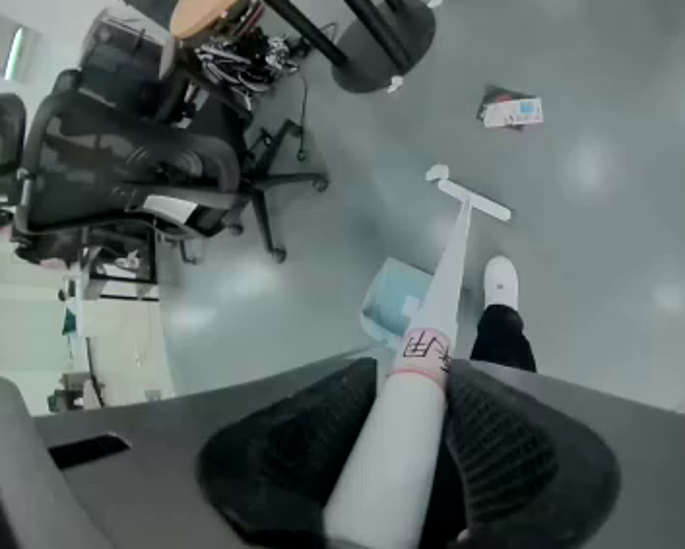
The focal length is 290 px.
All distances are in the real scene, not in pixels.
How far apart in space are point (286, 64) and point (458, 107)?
1.165m

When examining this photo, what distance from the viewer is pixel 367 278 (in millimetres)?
1168

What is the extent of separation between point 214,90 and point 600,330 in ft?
4.999

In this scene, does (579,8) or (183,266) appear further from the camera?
(183,266)

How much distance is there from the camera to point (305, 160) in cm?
141.8

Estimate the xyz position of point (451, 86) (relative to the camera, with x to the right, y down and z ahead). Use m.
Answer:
(0.410, -0.741, 0.945)

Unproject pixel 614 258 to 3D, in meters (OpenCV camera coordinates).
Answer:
(0.789, -0.009, 0.639)

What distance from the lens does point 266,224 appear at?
4.594 feet

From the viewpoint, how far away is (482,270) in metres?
0.895

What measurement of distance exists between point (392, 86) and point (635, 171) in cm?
102.7

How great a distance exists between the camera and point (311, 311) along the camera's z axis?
1350mm

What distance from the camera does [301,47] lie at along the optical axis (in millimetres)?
1468

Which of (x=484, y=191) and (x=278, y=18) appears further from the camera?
(x=278, y=18)

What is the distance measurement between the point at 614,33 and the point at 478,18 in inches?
22.72

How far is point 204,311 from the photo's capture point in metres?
1.945

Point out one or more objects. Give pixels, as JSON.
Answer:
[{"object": "white broom handle", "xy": [408, 414]}]

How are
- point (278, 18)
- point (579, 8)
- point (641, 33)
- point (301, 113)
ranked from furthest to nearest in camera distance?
1. point (278, 18)
2. point (301, 113)
3. point (579, 8)
4. point (641, 33)

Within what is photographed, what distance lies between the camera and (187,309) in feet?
6.911
